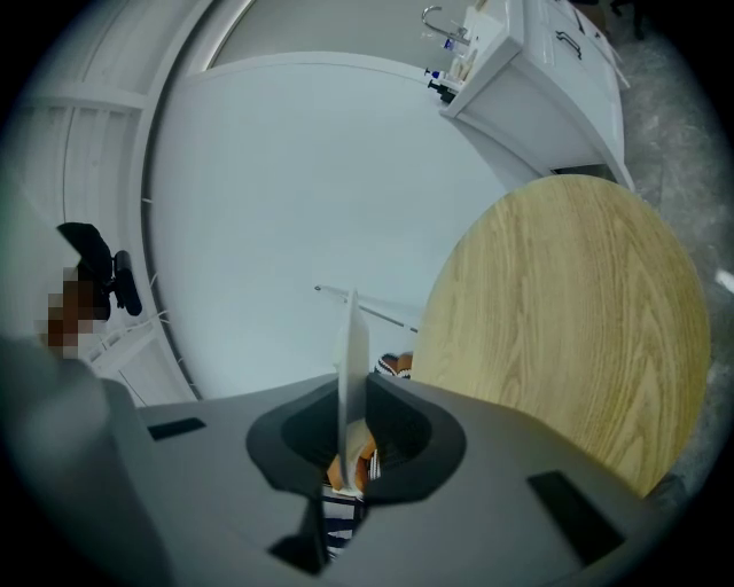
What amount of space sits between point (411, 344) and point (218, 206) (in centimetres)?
119.0

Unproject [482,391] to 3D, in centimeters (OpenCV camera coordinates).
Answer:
(14.5, 12.8, 18.2)

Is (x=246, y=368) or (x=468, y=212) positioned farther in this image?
(x=246, y=368)

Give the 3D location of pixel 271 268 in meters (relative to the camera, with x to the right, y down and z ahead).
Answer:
(-0.458, -0.107, 0.743)

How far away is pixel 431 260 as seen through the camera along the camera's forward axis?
717mm

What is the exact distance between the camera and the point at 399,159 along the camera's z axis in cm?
56.0

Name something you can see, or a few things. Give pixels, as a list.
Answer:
- plate (348, 343)
- table (563, 308)

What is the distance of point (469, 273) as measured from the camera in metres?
0.29

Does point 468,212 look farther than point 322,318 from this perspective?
No

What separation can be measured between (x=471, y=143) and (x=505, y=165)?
7.06 inches

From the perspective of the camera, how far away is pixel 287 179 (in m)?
0.59

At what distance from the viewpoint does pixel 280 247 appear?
70.4 centimetres

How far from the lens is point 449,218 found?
642 mm

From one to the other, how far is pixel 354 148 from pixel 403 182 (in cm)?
22.7

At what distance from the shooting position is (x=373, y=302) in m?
0.80

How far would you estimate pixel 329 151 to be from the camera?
1.809 ft

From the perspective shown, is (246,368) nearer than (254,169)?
No

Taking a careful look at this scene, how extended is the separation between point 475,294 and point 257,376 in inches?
54.85
